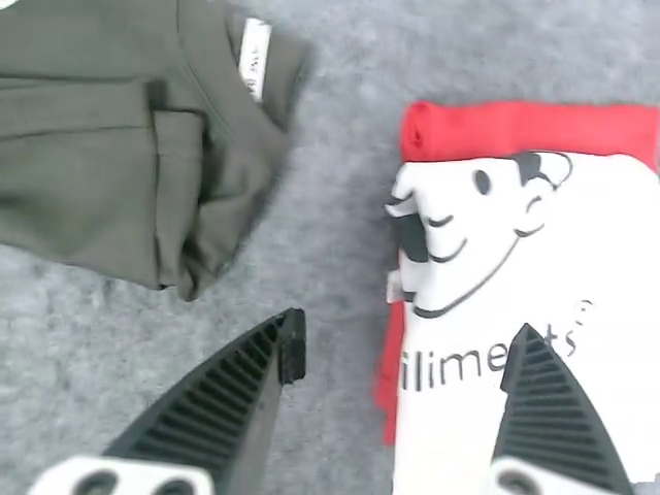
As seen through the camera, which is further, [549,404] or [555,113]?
[555,113]

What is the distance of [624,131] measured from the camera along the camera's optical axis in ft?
0.796

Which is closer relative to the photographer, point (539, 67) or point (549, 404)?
point (549, 404)

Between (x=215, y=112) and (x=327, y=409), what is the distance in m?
0.152

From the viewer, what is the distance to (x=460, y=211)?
17.9 cm

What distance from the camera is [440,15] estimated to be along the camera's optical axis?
0.240m

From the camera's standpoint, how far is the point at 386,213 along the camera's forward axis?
0.780 feet

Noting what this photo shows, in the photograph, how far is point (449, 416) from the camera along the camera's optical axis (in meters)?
0.203

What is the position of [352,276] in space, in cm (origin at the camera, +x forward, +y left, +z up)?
(23.6, -0.6, -1.5)

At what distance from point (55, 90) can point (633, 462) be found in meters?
0.297

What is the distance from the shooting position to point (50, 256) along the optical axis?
196mm

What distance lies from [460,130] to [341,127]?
2.27 inches

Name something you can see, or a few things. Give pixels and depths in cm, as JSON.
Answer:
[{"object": "white shirt", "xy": [517, 300], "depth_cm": 20.3}, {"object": "red shirt", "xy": [517, 130], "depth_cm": 22.7}]

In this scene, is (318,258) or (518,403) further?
(318,258)

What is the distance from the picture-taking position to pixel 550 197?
199mm

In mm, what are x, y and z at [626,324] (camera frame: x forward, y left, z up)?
(214, -131, -35)

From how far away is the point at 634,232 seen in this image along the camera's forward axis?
0.215m

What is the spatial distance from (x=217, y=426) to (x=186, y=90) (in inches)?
6.17
